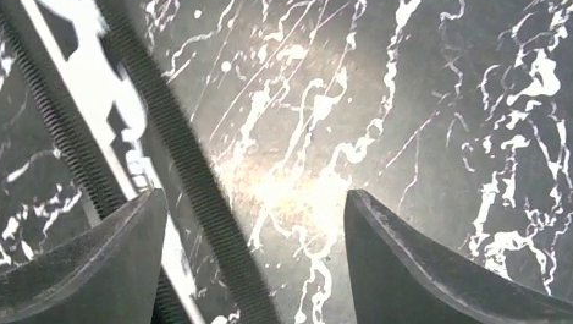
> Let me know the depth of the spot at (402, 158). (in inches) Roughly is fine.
16 inches
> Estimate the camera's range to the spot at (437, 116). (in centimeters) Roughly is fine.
42 centimeters
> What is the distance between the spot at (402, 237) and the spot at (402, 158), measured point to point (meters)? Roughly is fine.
0.31 meters
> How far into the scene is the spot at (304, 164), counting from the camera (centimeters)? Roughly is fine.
40 centimeters
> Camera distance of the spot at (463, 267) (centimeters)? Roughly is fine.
9 centimeters
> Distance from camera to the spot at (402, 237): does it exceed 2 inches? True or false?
true
